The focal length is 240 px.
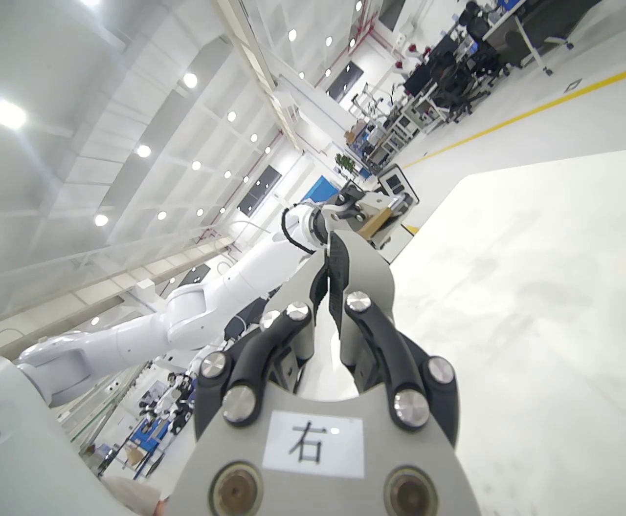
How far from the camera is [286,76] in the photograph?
4.421 meters

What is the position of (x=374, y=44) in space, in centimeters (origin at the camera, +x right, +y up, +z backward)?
(161.0, 550.5, -599.5)

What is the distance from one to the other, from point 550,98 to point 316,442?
123.58 inches

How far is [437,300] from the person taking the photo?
40.5cm

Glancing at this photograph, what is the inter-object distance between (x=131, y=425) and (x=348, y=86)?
29.797ft

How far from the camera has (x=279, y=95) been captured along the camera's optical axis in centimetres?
440.8

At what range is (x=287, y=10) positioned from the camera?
11.543 feet

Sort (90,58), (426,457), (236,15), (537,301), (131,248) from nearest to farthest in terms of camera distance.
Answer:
(426,457), (537,301), (90,58), (236,15), (131,248)

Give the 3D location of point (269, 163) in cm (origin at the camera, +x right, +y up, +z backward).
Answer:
(-119.7, 226.3, -615.8)

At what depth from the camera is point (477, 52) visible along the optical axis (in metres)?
3.548

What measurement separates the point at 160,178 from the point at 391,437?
16.064 feet

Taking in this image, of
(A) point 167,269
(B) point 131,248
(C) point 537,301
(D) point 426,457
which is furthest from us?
(A) point 167,269

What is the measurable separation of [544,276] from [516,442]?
184 mm

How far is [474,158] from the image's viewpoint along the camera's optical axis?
2552 millimetres

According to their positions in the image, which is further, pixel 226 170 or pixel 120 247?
pixel 226 170

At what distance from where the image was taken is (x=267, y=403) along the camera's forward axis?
0.209 feet

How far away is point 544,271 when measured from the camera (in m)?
0.267

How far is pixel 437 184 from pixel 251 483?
135.21 inches

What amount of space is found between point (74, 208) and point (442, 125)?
21.543 feet

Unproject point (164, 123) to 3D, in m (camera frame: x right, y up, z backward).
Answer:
(-2.189, 1.837, -3.259)

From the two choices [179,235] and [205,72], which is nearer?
[205,72]

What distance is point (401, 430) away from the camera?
5.8 cm
